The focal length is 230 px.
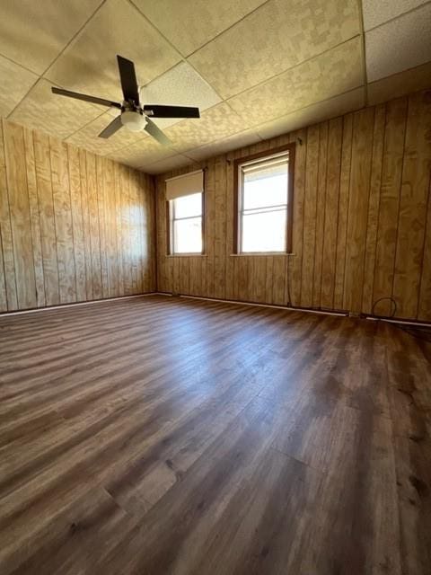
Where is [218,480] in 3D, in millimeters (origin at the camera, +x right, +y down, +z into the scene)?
(11, 702, 835)

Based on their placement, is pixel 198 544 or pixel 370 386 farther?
pixel 370 386

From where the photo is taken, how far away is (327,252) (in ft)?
10.8

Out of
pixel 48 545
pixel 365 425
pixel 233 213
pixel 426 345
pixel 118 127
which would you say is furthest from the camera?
pixel 233 213

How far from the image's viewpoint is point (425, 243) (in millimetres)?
2670

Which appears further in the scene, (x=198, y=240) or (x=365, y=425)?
(x=198, y=240)

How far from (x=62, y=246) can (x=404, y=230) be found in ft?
16.4

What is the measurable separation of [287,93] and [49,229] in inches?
153

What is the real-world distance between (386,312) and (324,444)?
8.59 ft

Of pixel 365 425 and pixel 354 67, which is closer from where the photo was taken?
pixel 365 425

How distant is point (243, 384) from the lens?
57.7 inches

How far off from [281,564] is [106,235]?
4.82m

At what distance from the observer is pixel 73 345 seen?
2.13m

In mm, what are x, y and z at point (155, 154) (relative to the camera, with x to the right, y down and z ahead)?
(-1098, -2435, 4211)

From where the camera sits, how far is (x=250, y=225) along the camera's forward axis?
4090 mm

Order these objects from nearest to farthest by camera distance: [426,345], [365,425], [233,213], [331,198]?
[365,425]
[426,345]
[331,198]
[233,213]

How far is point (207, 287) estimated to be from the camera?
4.65 m

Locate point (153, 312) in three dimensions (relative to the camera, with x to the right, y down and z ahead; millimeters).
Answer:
(-963, 381, 3535)

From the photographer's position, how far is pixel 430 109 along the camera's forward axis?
2557 millimetres

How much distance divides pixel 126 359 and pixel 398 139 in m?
3.83

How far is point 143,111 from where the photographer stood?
2.29 m

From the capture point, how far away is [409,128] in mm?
2670

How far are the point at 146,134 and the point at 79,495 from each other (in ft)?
13.3
